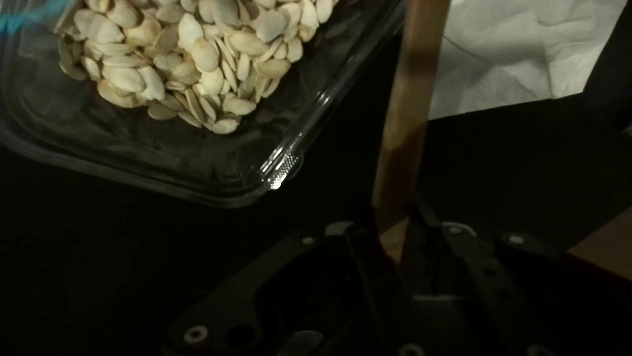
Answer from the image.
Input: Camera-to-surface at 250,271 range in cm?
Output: 10.5
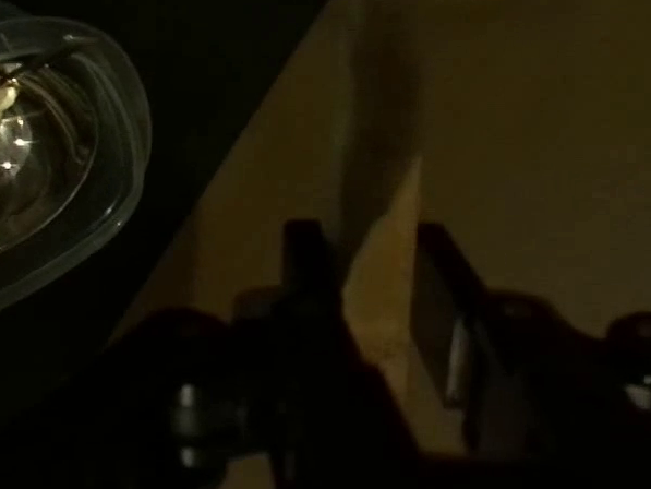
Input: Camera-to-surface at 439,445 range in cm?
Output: 51.3
